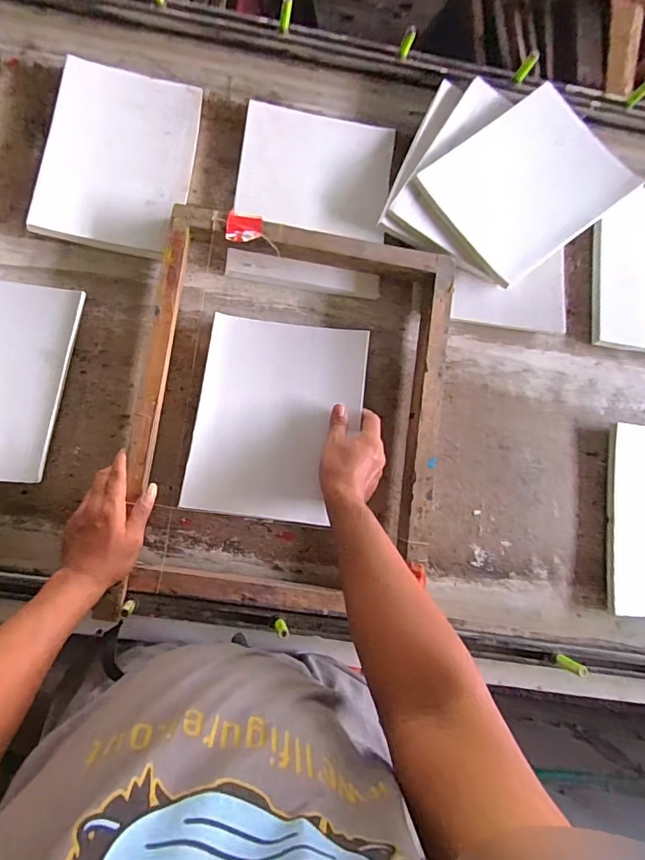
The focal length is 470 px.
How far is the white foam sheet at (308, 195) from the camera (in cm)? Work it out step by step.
Edges: (330, 117), (304, 288)
Actual span ≈ 25.7 cm
Span in pixels = √((330 − 304)² + (288 − 117)²) = 173 px
Distance from the camera = focal length × actual span ÷ span in pixels = 470 × 25.7 ÷ 173 = 69.8 cm
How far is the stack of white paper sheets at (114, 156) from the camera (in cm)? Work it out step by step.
Edges: (142, 74), (100, 249)
Actual span ≈ 25.9 cm
Span in pixels = √((142 − 100)² + (249 − 74)²) = 180 px
Distance from the camera = focal length × actual span ÷ span in pixels = 470 × 25.9 ÷ 180 = 67.6 cm
